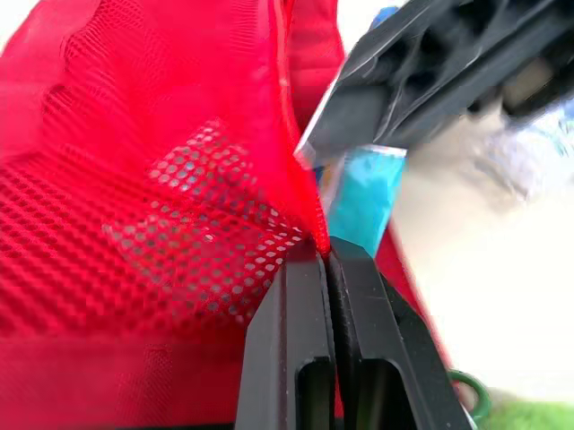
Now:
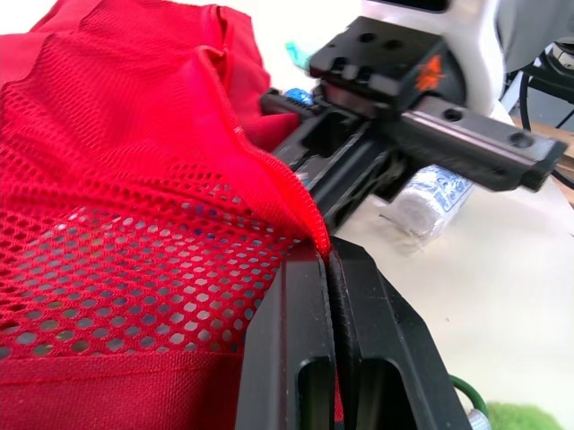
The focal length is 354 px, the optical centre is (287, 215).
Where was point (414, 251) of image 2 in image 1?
[511, 207]
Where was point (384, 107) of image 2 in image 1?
moved
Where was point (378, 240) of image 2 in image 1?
[467, 191]
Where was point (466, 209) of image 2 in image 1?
out of view
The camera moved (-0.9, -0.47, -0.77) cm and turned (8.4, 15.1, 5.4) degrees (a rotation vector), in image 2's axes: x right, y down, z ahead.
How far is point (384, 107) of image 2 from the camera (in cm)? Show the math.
Match in image 1: it moved, so can't triangulate
Depth ≈ 10.6 cm
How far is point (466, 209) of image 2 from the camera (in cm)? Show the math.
Match in image 1: out of view, so can't triangulate
Depth ≈ 19.9 cm
